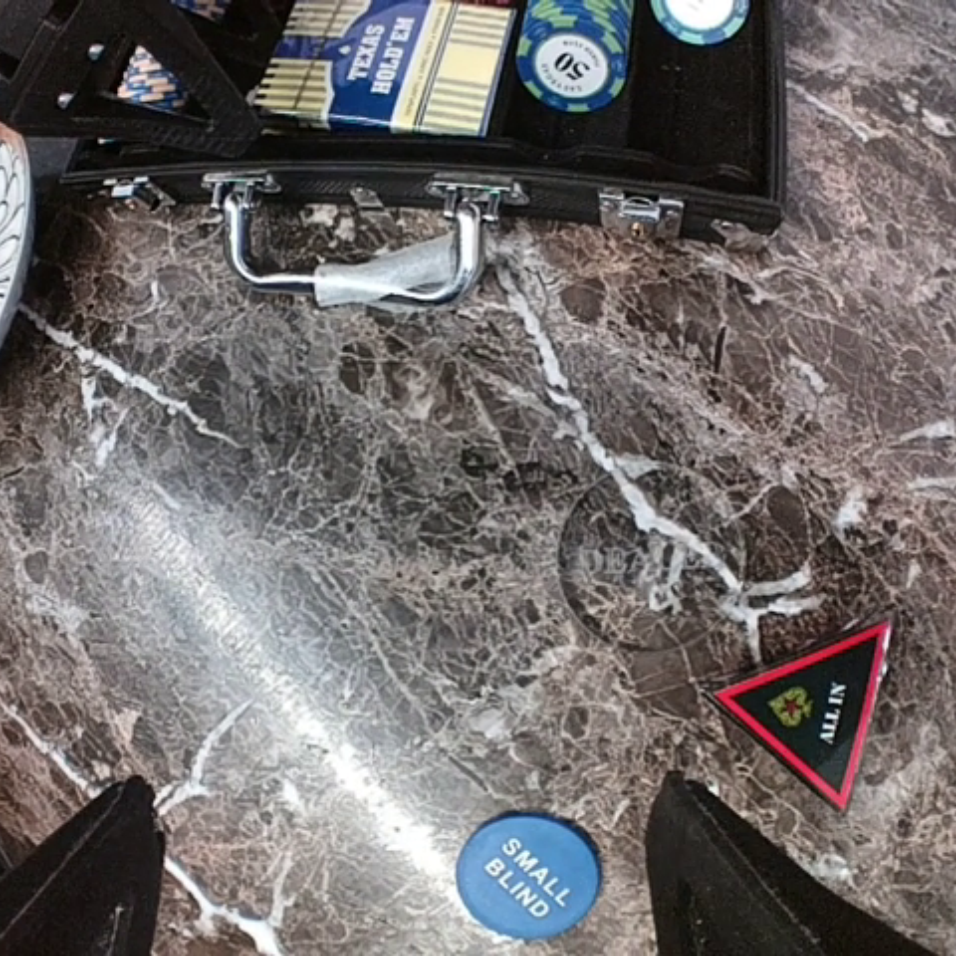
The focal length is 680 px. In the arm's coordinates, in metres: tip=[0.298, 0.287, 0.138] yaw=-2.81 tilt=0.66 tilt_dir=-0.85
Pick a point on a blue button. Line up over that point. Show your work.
Blue button: at (528, 871)
Where the gripper would land: (514, 697)
Offset right in the image ~ 0.007 m
Offset up in the image ~ -0.060 m
Image right, in the arm's axes = (cos(yaw), sin(yaw)) = (cos(-2.81), sin(-2.81)) = (-0.946, -0.326)
Image up, in the arm's axes = (-sin(yaw), cos(yaw)) = (0.326, -0.946)
Move = offset right * image right + offset up * image up = 0.007 * (-0.946, -0.326) + (-0.060) * (0.326, -0.946) = (-0.026, 0.054) m
Goal = tip + move = (0.298, 0.287) + (-0.026, 0.054) = (0.272, 0.341) m
Distance to move = sqrt((-0.026)**2 + 0.054**2) = 0.060 m
Lined up to begin with (within 0.02 m)? 0.060 >= 0.02, so no
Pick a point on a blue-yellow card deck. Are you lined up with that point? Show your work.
Blue-yellow card deck: at (387, 64)
Where the gripper would land: (514, 697)
Offset right in the image ~ -0.032 m
Offset up in the image ~ 0.225 m
Image right, in the arm's axes = (cos(yaw), sin(yaw)) = (cos(-2.81), sin(-2.81)) = (-0.946, -0.326)
Image up, in the arm's axes = (-sin(yaw), cos(yaw)) = (0.326, -0.946)
Move = offset right * image right + offset up * image up = -0.032 * (-0.946, -0.326) + 0.225 * (0.326, -0.946) = (0.104, -0.202) m
Goal = tip + move = (0.298, 0.287) + (0.104, -0.202) = (0.402, 0.085) m
Distance to move = sqrt(0.104**2 + (-0.202)**2) = 0.227 m
Lined up (within 0.02 m)? 0.227 >= 0.02, so no
